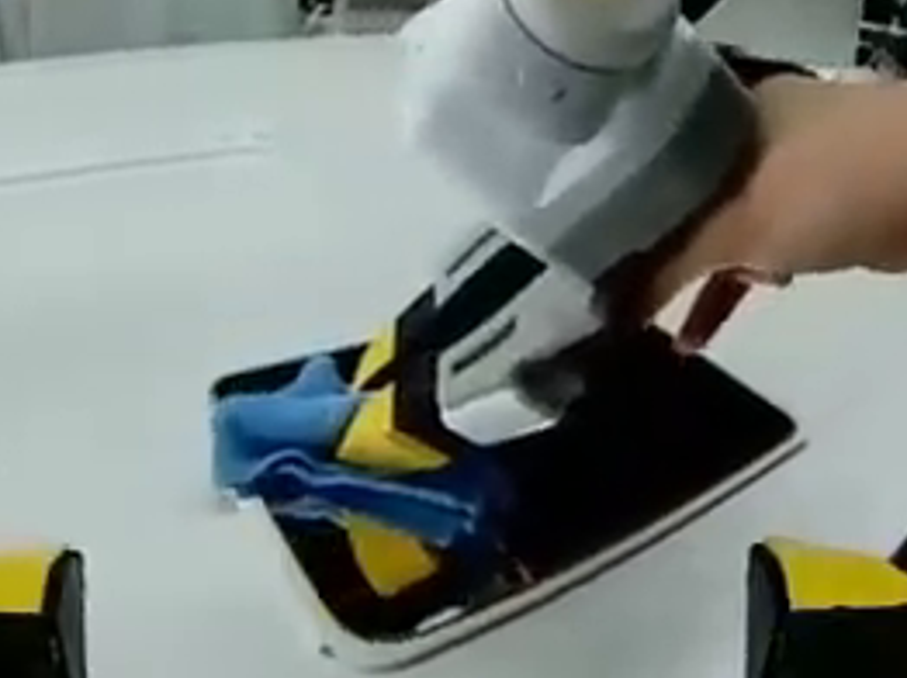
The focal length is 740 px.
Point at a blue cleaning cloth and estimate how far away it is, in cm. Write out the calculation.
Pixel: (278, 437)
Edge pixels: (224, 398), (494, 524)
Size in the image = √((494 - 224)² + (524 - 398)²) = 298 px
Real size ≈ 10.9 cm
Depth = focal length × real size / size in the image = 740 × 10.9 / 298 = 27.1 cm
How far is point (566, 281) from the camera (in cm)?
18.3
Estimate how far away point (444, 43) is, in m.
0.155
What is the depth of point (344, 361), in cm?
33.9
